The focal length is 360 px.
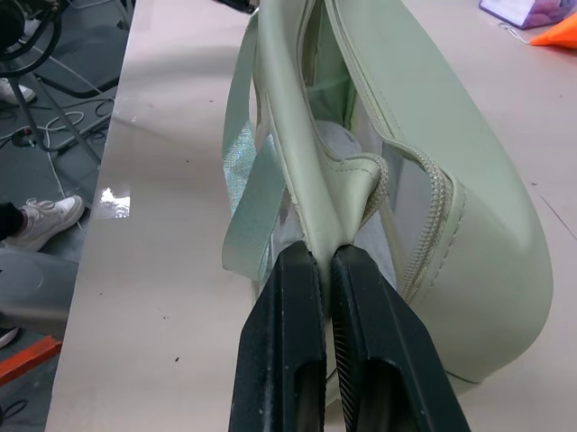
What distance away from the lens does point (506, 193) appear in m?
0.109

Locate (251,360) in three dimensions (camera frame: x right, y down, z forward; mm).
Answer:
(-6, 25, 61)

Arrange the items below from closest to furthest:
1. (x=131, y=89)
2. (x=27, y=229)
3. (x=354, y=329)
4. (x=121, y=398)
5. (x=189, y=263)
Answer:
1. (x=354, y=329)
2. (x=121, y=398)
3. (x=189, y=263)
4. (x=131, y=89)
5. (x=27, y=229)

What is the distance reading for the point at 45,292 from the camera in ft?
1.307

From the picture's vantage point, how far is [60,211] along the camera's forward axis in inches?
45.46

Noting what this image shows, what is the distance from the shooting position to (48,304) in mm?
398

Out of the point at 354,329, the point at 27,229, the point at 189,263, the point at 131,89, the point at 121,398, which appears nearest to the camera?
the point at 354,329

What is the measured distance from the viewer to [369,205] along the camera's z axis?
9.9cm

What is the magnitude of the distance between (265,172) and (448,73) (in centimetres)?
9.7

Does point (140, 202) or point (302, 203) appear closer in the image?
point (302, 203)

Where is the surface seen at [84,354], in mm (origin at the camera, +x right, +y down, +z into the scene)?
(-123, 84, 215)

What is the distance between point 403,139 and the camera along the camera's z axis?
0.394 feet

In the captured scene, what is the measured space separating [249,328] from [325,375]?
0.66 inches

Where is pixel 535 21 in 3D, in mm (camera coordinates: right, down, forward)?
(379, -297, 536)

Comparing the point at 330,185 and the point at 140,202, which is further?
the point at 140,202

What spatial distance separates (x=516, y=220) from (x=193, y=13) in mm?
555

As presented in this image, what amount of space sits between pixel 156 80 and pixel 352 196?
382 millimetres

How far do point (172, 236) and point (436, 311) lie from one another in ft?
0.706

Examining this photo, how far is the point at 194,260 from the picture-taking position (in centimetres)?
26.1

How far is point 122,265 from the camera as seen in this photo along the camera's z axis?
25.4 cm

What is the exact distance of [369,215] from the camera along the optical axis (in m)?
0.099

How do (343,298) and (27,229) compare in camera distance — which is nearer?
(343,298)

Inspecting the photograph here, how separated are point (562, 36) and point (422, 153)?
21.86 inches
